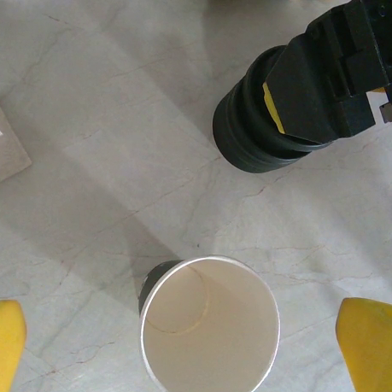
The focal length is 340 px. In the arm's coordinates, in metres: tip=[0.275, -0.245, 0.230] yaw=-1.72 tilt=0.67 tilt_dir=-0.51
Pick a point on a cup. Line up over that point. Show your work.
Cup: pixel (210, 325)
Spot straight below the gripper: (115, 269)
Offset right in the image ≈ 0.078 m
Offset up in the image ≈ -0.048 m
Image right, in the arm's axes = (cos(yaw), sin(yaw)) = (cos(-1.72), sin(-1.72)) = (-0.149, -0.989)
Image up, in the arm's axes = (-sin(yaw), cos(yaw)) = (0.989, -0.149)
Move = offset right * image right + offset up * image up = 0.078 * (-0.149, -0.989) + (-0.048) * (0.989, -0.149) = (-0.059, -0.070) m
Target = tip + move = (0.275, -0.245) + (-0.059, -0.070) = (0.216, -0.315) m
Distance to move = sqrt((-0.059)^2 + (-0.070)^2) = 0.092 m
Already lined up (within 0.02 m)? 0.092 >= 0.02, so no
